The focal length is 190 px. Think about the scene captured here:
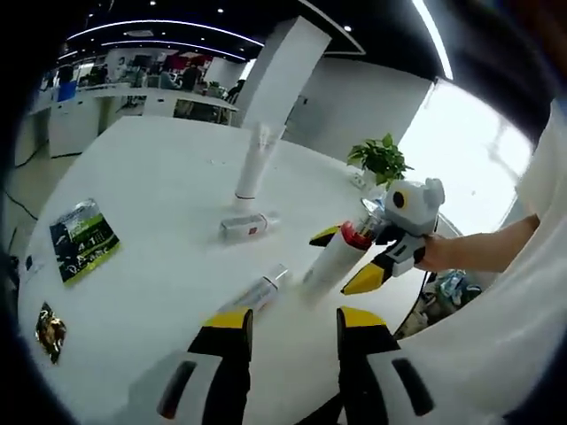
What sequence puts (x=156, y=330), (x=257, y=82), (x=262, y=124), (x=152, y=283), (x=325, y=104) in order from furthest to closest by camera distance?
(x=325, y=104) → (x=257, y=82) → (x=262, y=124) → (x=152, y=283) → (x=156, y=330)

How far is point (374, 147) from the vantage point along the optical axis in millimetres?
999

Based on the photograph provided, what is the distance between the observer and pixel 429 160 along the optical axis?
1.802m

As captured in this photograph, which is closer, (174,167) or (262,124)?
(262,124)

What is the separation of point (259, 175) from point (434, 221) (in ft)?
0.992

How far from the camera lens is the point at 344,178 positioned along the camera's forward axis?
1049 millimetres

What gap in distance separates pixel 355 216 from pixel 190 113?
3.227 m

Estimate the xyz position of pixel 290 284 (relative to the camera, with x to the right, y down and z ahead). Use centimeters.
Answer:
(-0.3, 9.3, 27.9)

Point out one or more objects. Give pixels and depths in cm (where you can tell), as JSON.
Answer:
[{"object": "small bottle", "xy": [250, 227], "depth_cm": 31.1}, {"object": "small gold packet", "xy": [50, 329]}, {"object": "slim bottle", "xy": [259, 292], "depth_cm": 21.2}, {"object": "green packet", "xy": [81, 239]}, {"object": "upright white tube", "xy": [253, 165], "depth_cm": 31.4}, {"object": "potted plant", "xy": [381, 159], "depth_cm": 91.9}]

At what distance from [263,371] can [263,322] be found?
6.5cm

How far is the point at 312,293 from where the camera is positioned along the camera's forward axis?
0.277m

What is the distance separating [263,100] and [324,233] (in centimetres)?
274.2

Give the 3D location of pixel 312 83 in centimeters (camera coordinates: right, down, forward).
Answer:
(40.3, -279.9, 292.5)

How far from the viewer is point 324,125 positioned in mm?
2848

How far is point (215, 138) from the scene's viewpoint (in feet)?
2.219

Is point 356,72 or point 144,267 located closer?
point 144,267

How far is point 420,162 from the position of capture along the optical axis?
1.895 m

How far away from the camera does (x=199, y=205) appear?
32.7cm
